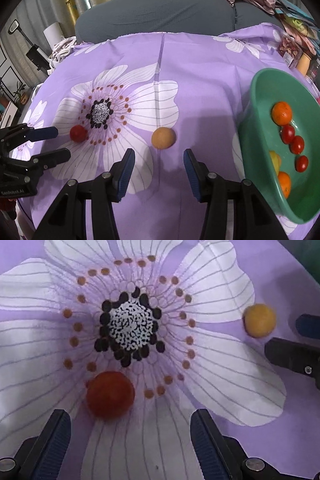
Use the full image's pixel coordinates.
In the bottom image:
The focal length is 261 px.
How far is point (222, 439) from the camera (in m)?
0.089
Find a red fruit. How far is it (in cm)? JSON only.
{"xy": [109, 394], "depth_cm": 14.1}
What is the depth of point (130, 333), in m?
0.170
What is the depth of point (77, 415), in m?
0.142
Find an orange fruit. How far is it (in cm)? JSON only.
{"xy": [260, 319], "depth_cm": 18.3}
